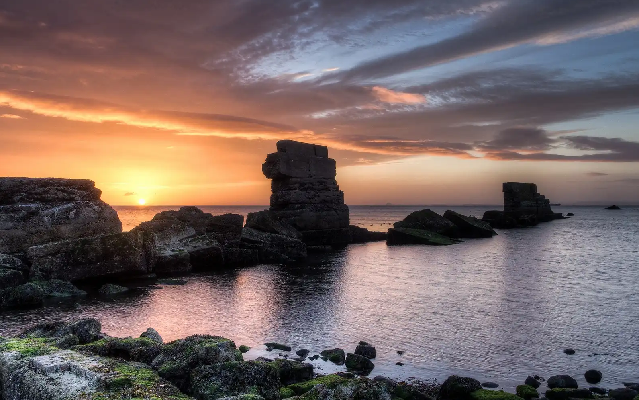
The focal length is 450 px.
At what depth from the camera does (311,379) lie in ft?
19.5

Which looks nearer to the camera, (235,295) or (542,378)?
(542,378)

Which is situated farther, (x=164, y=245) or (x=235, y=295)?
(x=164, y=245)

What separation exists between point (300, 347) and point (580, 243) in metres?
26.9

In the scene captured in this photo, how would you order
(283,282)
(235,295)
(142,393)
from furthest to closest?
(283,282), (235,295), (142,393)

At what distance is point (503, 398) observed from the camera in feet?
17.4

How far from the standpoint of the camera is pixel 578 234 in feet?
122

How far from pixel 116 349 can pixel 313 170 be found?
2249cm

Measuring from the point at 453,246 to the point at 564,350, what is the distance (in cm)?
2036

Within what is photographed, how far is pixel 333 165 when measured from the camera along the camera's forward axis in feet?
94.9

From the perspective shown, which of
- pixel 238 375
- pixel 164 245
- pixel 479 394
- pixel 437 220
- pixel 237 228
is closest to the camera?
pixel 238 375

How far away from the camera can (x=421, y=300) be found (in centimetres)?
1169

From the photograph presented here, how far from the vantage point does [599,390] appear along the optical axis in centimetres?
586

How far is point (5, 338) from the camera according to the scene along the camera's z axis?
5.90 m

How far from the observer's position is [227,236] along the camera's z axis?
2004cm

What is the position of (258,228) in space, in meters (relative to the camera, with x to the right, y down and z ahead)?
(-3.13, 1.46, 23.26)

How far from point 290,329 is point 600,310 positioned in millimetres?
7306

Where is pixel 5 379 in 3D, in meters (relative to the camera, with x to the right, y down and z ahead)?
(-3.03, 1.74, 4.36)

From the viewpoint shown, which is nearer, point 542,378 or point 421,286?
point 542,378

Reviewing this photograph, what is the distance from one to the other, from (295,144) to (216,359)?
892 inches

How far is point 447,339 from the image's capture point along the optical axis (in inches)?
324

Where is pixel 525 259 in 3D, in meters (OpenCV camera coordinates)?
(9.44, 2.74, 20.57)

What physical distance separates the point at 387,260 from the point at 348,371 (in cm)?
1460
